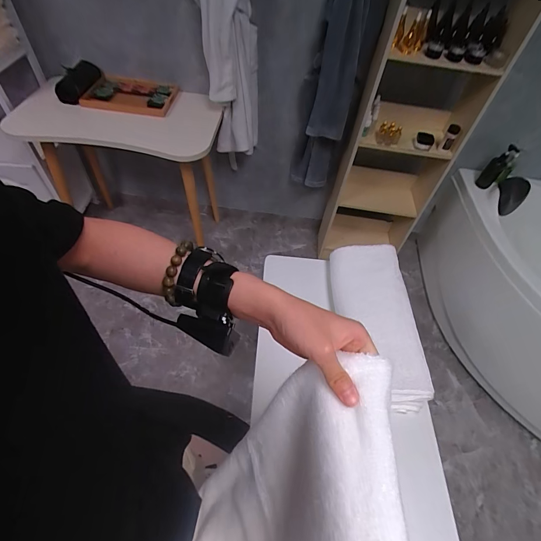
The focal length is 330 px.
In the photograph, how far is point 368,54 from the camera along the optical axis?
1120mm

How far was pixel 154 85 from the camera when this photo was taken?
145.9 centimetres

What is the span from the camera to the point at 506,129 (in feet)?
4.804

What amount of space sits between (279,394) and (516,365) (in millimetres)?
1699

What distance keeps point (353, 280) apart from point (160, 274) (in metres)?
0.578

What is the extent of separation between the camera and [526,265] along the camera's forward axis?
1.846m

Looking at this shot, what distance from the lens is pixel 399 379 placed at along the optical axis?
69.8 centimetres

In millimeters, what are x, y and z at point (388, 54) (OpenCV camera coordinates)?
(375, -687, 1036)

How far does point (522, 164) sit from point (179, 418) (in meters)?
2.022

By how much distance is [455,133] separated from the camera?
127.0cm

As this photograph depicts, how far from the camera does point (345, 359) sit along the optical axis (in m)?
0.324

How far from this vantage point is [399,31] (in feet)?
3.304

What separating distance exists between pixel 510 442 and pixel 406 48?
1632mm

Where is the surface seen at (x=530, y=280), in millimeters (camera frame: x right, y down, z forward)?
(1485, 58, 1862)

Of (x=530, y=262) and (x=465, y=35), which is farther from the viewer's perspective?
(x=530, y=262)

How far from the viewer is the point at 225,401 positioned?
1.412 metres

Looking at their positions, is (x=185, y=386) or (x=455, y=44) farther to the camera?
(x=185, y=386)

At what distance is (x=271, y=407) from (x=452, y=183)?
1.700m

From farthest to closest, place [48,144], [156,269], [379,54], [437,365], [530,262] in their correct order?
[530,262]
[437,365]
[48,144]
[379,54]
[156,269]

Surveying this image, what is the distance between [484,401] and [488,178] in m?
1.038

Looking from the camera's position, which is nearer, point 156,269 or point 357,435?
point 357,435

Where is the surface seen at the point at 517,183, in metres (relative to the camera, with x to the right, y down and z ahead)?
(1.153, -0.406, 1.518)

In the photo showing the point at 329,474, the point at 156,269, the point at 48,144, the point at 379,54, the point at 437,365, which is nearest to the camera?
the point at 329,474
